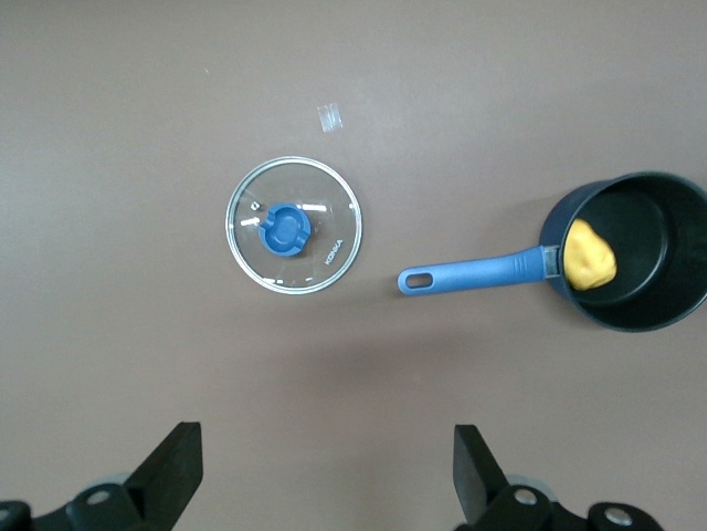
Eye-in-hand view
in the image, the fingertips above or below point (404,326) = below
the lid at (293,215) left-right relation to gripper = left
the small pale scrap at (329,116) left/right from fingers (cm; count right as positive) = -2
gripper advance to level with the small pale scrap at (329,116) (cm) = 38
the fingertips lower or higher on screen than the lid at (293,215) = lower
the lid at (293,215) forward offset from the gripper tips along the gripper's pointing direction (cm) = 34
